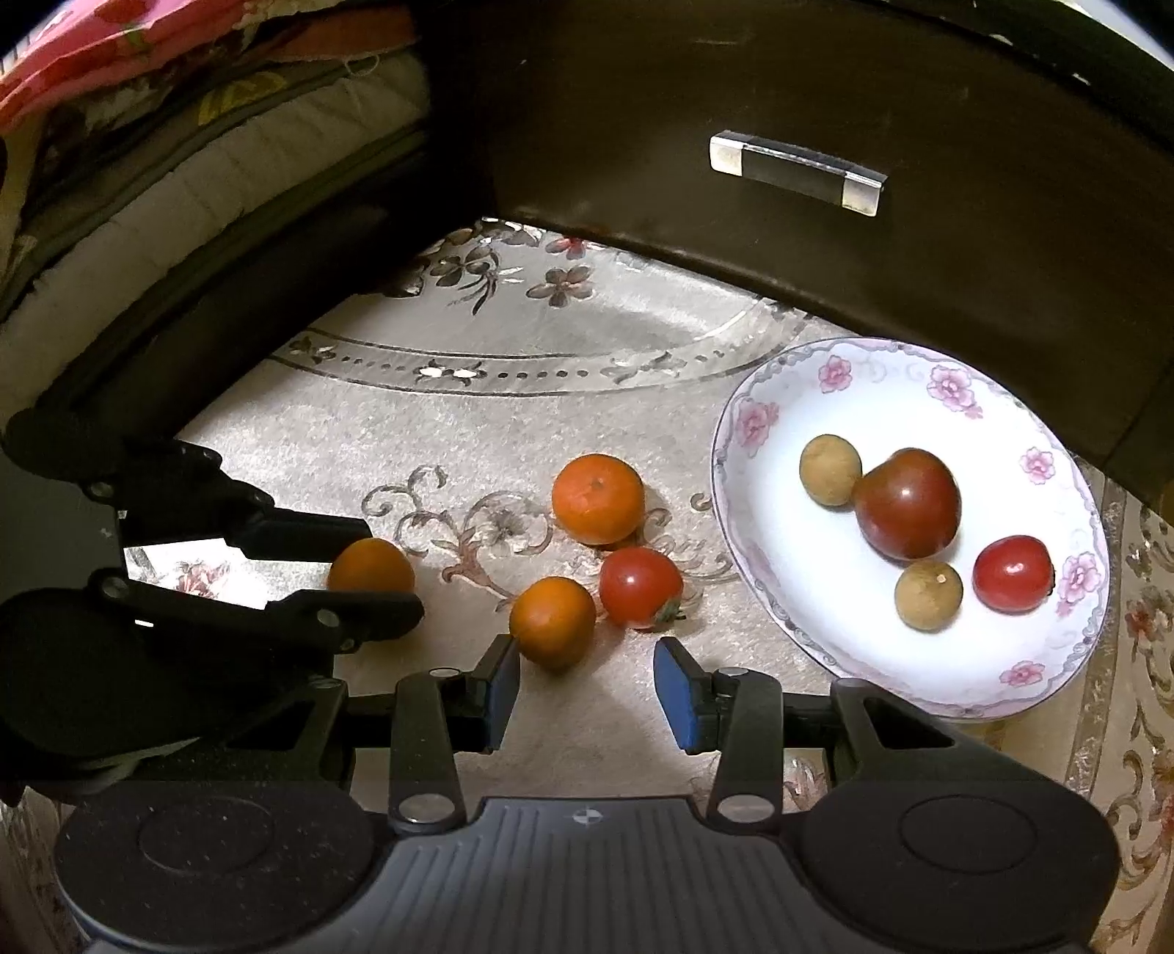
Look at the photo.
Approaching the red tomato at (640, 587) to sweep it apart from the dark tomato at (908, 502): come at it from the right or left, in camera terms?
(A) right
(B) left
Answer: (A) right
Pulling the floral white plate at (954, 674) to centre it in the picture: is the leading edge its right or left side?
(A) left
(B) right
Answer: (A) left
